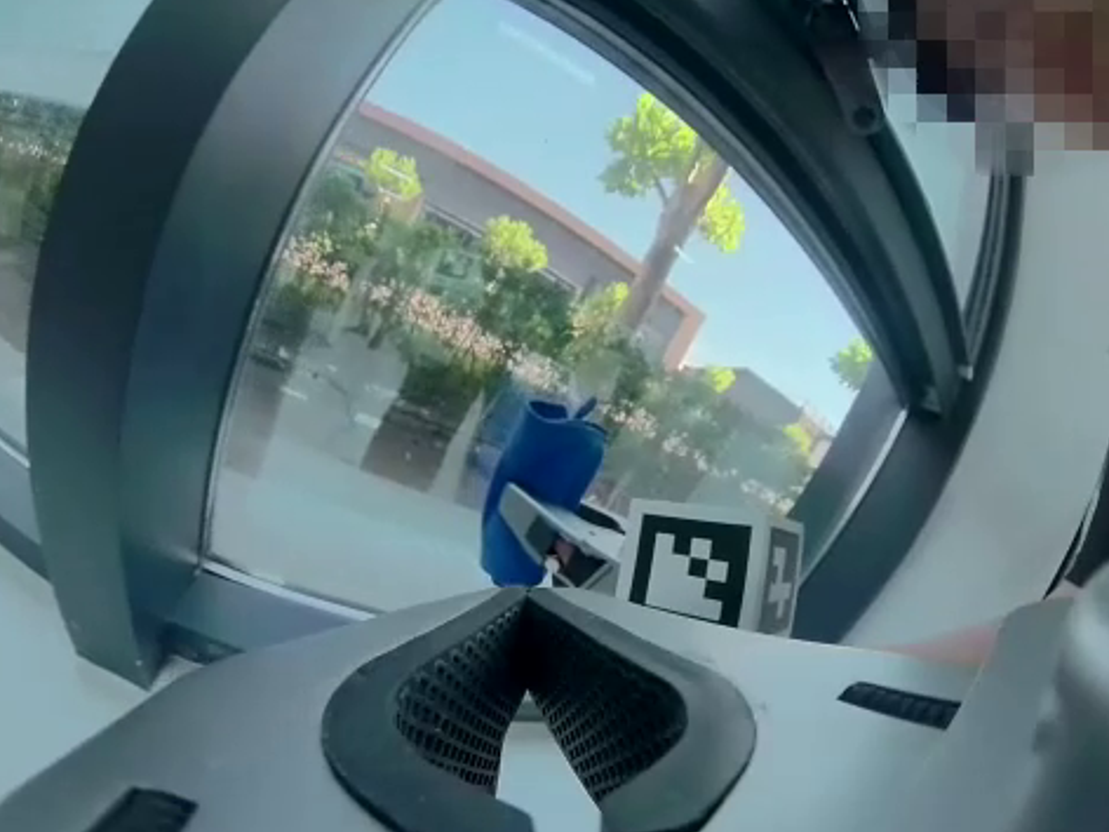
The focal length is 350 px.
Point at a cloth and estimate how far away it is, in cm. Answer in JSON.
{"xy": [534, 487], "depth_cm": 25.7}
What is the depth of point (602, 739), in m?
0.068
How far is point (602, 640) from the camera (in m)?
0.074
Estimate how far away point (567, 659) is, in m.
0.082
